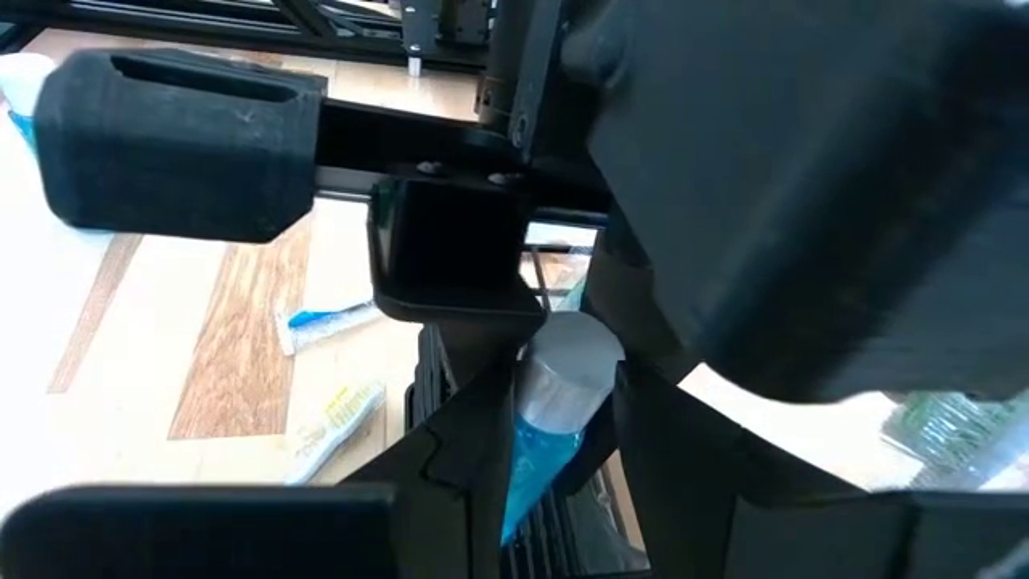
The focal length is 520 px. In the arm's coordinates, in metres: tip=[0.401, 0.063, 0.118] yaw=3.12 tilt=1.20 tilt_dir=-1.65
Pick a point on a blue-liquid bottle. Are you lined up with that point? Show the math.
Blue-liquid bottle: at (573, 354)
Spot straight below the gripper: (565, 380)
Gap right in the picture ≈ 0.003 m
Gap up in the picture ≈ 0.009 m
Picture right, in the arm's axes = (cos(yaw), sin(yaw)) = (cos(3.12), sin(3.12)) = (-1.000, 0.022)
Picture up, in the arm's axes = (-sin(yaw), cos(yaw)) = (-0.022, -1.000)
Move = gap right × picture right + gap up × picture up = 0.003 × (-1.000, 0.022) + 0.009 × (-0.022, -1.000) = (-0.003, -0.009) m
Goal = tip + move = (0.401, 0.063) + (-0.003, -0.009) = (0.398, 0.054) m
Length of the move = √((-0.003)² + (-0.009)²) = 0.009 m
Lined up (within 0.02 m)? 0.009 < 0.02, so yes
